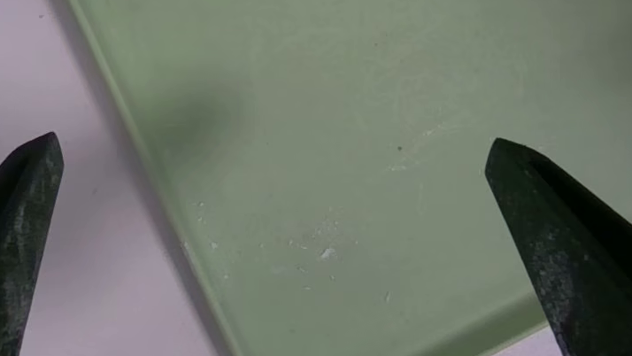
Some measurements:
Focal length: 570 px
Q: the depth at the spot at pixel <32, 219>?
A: The range from the camera to the spot at pixel <32, 219> is 9.8 cm.
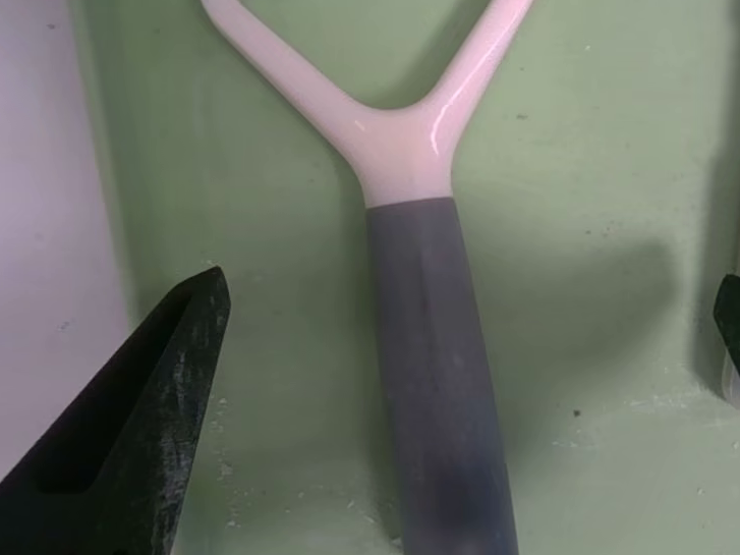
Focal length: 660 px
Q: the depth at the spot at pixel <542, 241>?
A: The range from the camera to the spot at pixel <542, 241> is 13.7 cm.
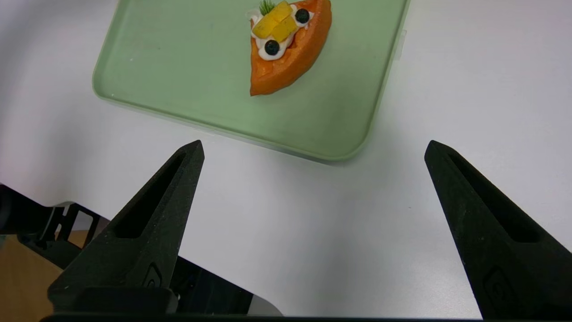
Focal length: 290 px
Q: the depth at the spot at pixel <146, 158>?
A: The range from the camera to the spot at pixel <146, 158> is 35.3 cm.
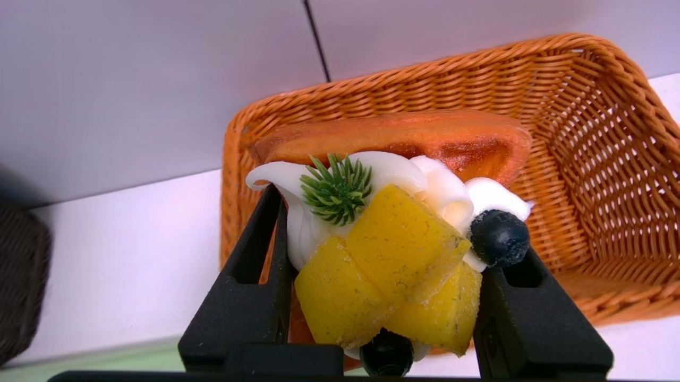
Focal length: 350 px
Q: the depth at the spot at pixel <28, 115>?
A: The range from the camera to the spot at pixel <28, 115> is 27.3 cm.
